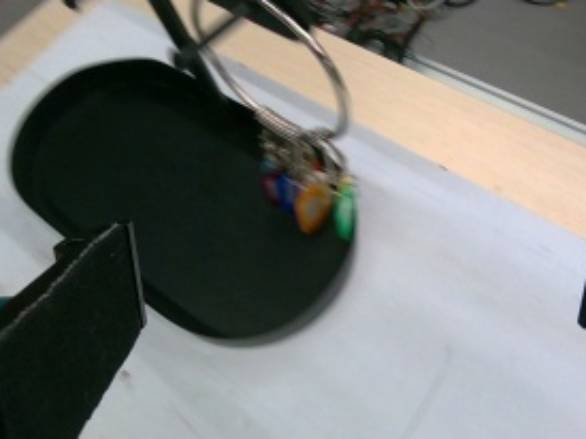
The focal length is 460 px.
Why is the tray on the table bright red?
It isn't red; it's black.
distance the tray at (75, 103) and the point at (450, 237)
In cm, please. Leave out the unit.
33.5
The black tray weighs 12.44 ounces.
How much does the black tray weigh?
The black tray weighs 12.44 ounces.
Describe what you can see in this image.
A black tray with rounded ends sits on a white-covered wooden table, with a large metal ring holding a bunch of colourful tags over it and a dark gripper finger at the left edge.
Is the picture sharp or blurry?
The picture is blurry, with the details of the hanging tags smeared.
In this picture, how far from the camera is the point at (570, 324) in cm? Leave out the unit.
27.4
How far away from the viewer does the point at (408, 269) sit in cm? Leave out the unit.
30.6
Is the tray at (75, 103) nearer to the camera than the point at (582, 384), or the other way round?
point at (582, 384)
